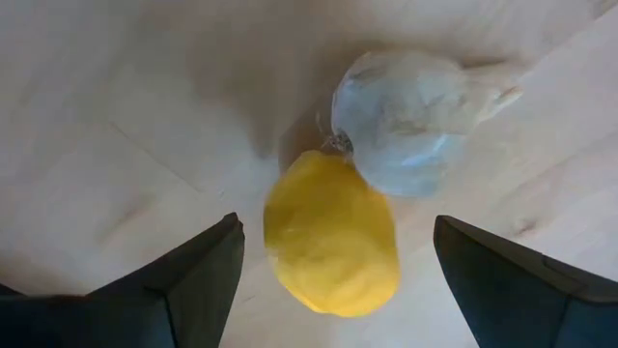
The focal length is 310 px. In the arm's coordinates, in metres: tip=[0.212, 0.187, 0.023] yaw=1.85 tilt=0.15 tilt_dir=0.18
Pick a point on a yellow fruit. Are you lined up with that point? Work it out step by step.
Yellow fruit: at (329, 226)
Where the gripper would land: (341, 228)
Offset right in the picture ≈ -0.004 m
Offset up in the picture ≈ 0.006 m
Picture right, in the arm's axes = (cos(yaw), sin(yaw)) = (cos(1.85), sin(1.85)) = (-0.276, 0.961)
Picture up, in the arm's axes = (-sin(yaw), cos(yaw)) = (-0.961, -0.276)
Move = offset right * picture right + offset up * picture up = -0.004 * (-0.276, 0.961) + 0.006 * (-0.961, -0.276) = (-0.005, -0.005) m
Goal = tip + move = (0.212, 0.187) + (-0.005, -0.005) = (0.207, 0.182) m
Distance to move = sqrt((-0.005)^2 + (-0.005)^2) = 0.007 m
Lined up (within 0.02 m)? 0.007 < 0.02, so yes
